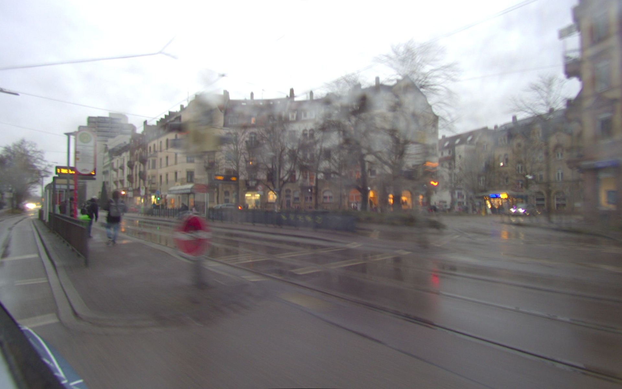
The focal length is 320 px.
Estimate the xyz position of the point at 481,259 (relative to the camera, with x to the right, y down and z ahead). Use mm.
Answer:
(4818, 1761, 8859)

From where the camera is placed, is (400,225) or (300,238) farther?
(400,225)

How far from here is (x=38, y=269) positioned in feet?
26.6

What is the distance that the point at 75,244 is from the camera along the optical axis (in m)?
8.33

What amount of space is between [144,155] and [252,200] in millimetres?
35009

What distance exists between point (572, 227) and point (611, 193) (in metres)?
5.08

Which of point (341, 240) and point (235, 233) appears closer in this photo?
point (341, 240)

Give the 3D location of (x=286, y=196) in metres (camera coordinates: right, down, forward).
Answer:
(-3.50, 0.51, 57.13)

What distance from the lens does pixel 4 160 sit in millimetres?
65822

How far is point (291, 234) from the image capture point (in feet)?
52.2

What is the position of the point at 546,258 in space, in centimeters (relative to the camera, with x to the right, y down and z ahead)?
(673, 177, 905)

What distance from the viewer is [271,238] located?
15.2m

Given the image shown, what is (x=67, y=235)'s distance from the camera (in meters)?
10.0

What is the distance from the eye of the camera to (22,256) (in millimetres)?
10411

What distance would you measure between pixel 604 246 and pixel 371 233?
17321mm

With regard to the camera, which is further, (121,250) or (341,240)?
(341,240)

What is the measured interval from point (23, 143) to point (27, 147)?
1.11 m

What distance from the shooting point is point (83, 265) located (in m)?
7.81

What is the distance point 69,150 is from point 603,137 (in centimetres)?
3222

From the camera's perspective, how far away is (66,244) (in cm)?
1036

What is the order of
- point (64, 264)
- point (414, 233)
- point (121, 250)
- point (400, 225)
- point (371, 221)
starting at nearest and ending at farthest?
point (64, 264) → point (121, 250) → point (414, 233) → point (400, 225) → point (371, 221)

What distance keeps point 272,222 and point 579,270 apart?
45.3 feet

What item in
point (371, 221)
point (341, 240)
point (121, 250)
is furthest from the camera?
point (371, 221)
